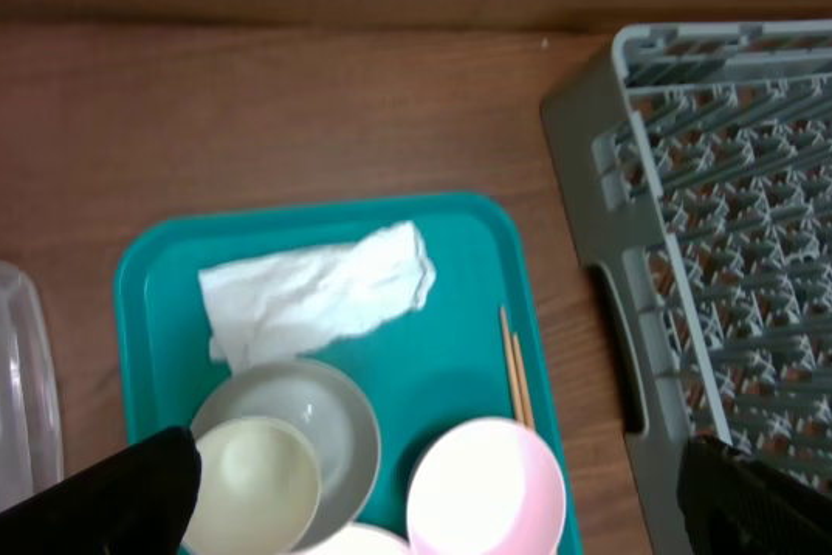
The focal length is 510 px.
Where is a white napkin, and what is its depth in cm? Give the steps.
Pixel: (293, 299)
Opposite edges: (209, 323), (433, 267)
Span in the image = √((433 − 209)² + (323 − 267)²) = 231 px
Physical span ≈ 16.6 cm
Distance from the camera = focal length × physical span / span in the image = 510 × 16.6 / 231 = 36.6 cm
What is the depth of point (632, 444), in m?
0.438
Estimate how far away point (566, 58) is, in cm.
49.4
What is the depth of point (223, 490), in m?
0.266
